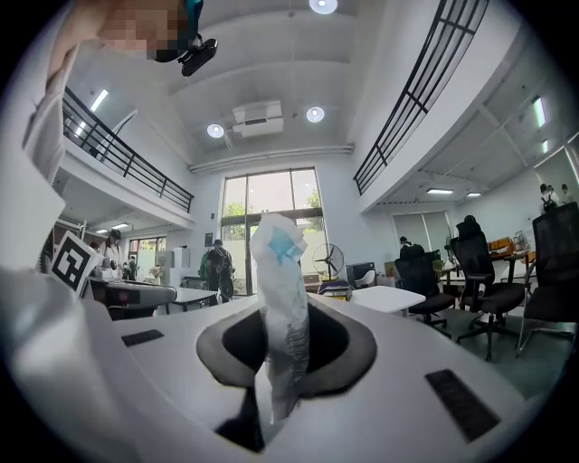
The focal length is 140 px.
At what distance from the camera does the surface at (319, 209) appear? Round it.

Around 4.4 meters.

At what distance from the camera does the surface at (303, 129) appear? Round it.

Around 4.4 meters.

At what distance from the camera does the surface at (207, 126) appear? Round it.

Around 3.7 meters.

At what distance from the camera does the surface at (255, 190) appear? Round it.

Around 4.8 meters.

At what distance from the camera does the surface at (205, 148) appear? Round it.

Around 4.7 meters.

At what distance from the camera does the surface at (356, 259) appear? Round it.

Around 3.7 meters.

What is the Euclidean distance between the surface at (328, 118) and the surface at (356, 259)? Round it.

Around 4.8 meters, point to point.

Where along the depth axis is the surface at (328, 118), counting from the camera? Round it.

Close to 4.0 meters.

